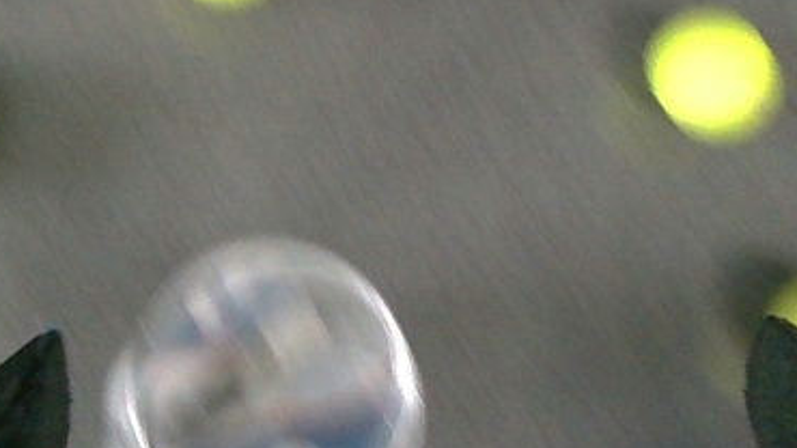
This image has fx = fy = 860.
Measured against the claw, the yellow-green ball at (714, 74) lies right.
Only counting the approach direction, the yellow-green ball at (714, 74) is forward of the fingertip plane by 36.5 cm.
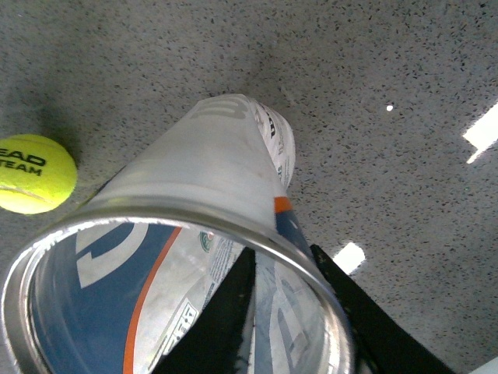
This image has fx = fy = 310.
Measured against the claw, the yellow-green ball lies left.
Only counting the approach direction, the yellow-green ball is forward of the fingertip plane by 13.8 cm.
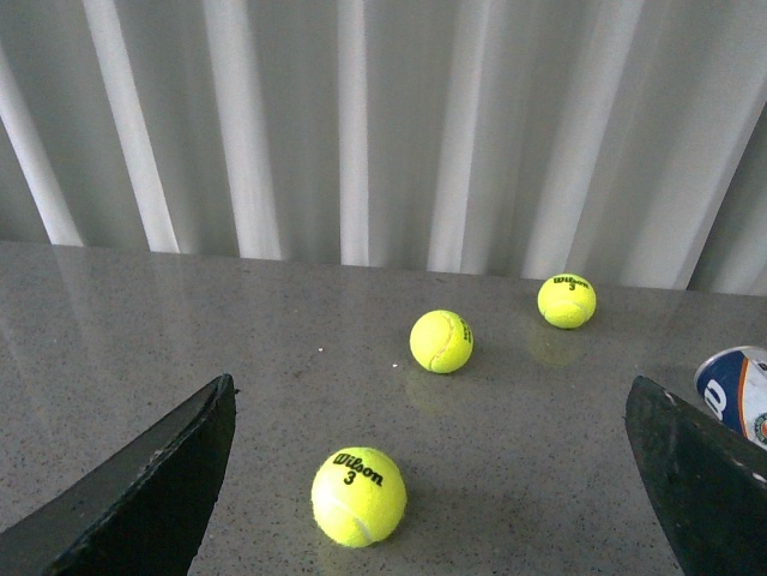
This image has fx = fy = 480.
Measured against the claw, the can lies right.
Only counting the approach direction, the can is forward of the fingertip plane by 25.2 cm.
